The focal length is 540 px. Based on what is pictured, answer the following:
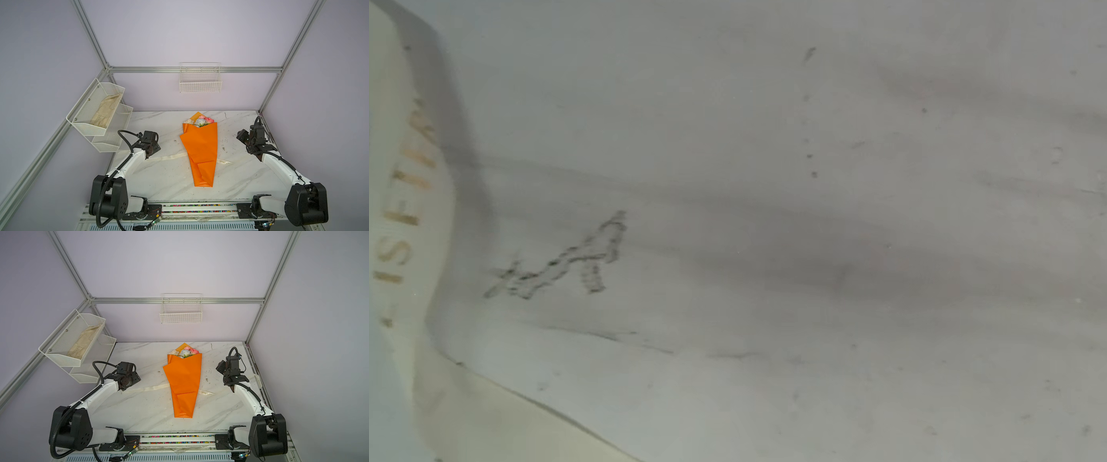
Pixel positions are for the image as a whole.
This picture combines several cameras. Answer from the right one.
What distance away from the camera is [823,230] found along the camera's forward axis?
18.3cm

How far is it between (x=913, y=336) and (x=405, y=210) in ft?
0.547

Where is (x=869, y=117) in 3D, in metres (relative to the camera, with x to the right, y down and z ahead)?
(0.047, -0.036, 0.190)

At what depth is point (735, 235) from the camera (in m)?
0.182

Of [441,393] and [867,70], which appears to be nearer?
[441,393]

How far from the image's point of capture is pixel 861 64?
19.3 centimetres

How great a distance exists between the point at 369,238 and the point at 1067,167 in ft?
0.768

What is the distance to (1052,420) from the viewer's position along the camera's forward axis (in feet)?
0.573

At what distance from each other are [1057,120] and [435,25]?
21.4 cm

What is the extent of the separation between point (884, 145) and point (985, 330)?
0.231 feet

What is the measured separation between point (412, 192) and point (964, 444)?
195 mm

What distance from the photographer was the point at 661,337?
17.6 centimetres

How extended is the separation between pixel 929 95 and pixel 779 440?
0.408 ft

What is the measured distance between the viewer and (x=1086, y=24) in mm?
199

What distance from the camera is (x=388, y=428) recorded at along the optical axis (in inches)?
6.64

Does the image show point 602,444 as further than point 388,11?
No

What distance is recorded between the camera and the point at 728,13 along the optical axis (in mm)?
194

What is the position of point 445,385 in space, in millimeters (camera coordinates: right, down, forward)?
(-88, 45, 171)

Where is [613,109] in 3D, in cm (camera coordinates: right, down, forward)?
(-3.9, -3.6, 18.7)

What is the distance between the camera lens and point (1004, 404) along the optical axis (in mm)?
175
